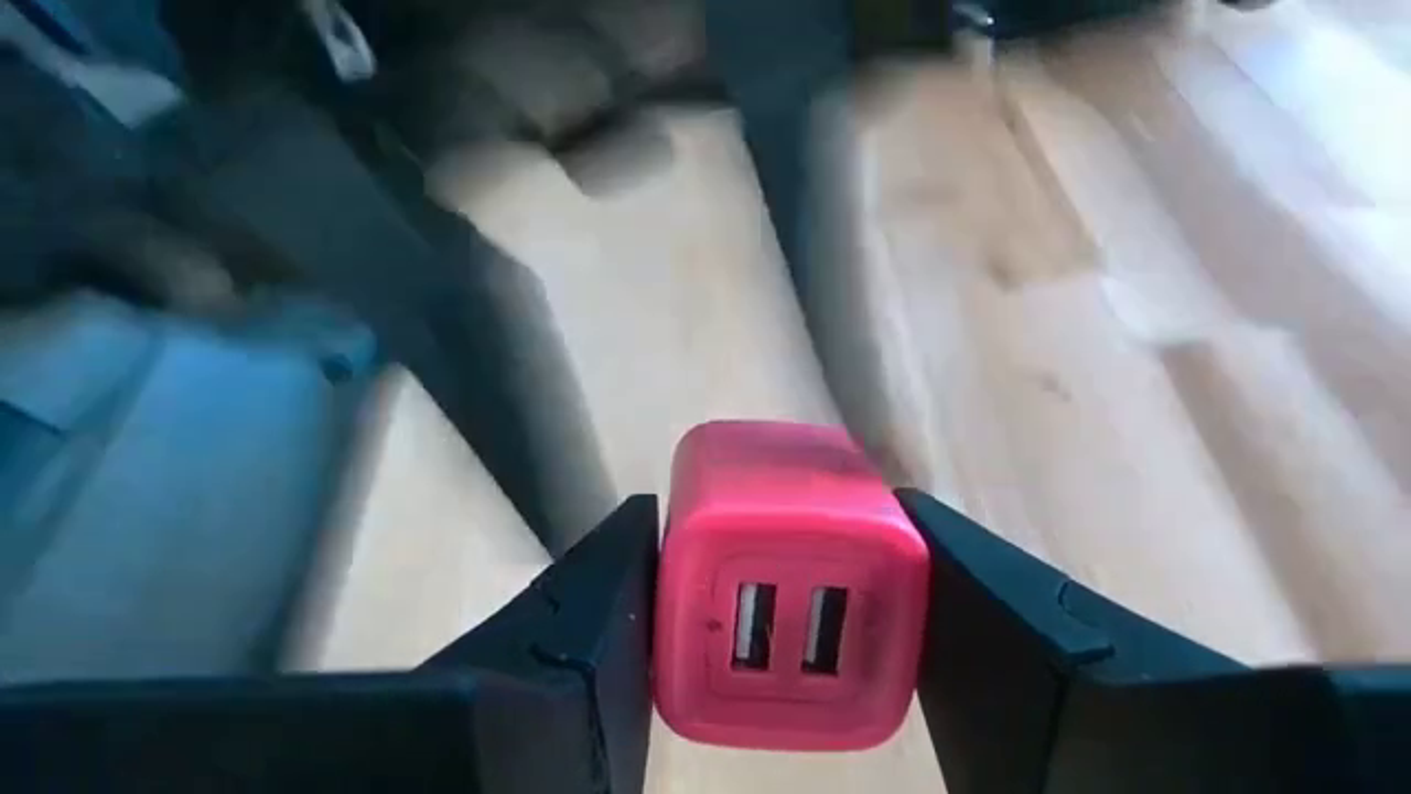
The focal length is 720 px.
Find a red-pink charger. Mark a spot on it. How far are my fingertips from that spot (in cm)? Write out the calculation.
Where the fingertips would meet: at (788, 516), depth ≈ 10.9 cm
Red-pink charger: at (796, 561), depth ≈ 8.5 cm
Ahead = object depth - fingertip depth = 8.5 - 10.9 = -2.4 cm
Right of the fingertips ≈ -0.1 cm
Down from the fingertips ≈ 0.1 cm
Straight-line distance = √(ahead² + right² + down²) = √((-2.4)² + (-0.1)² + 0.1²) = 2.4 cm
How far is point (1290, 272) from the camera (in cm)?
25.1
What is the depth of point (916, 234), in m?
0.287
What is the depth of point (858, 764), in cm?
18.6
